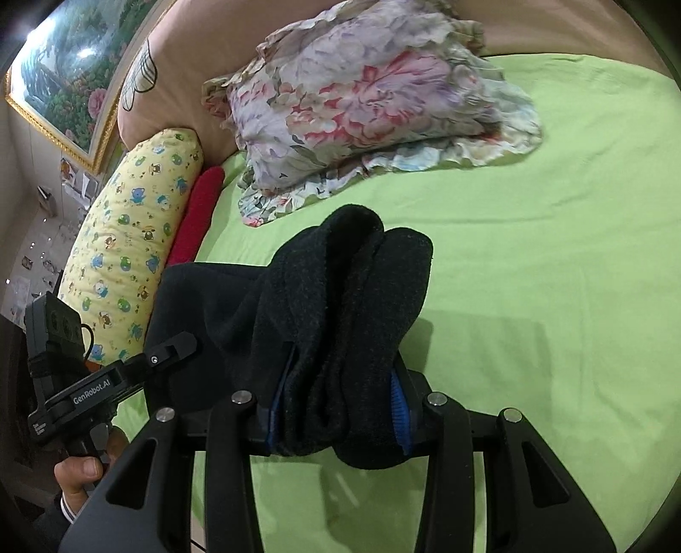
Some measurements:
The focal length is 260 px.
Question: Camera-to-floral pillow at <362, 106> range? Use a full sentence.
Answer: From the lens, the floral pillow at <362, 106> is about 9.9 inches away.

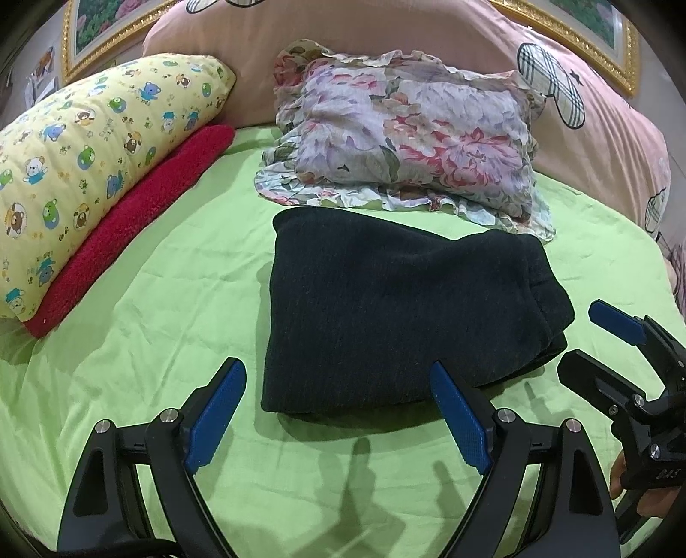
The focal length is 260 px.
Question: Camera-to-floral ruffled pillow at <407, 142> range? Use a full sentence.
Answer: From the lens, the floral ruffled pillow at <407, 142> is about 11.9 inches away.

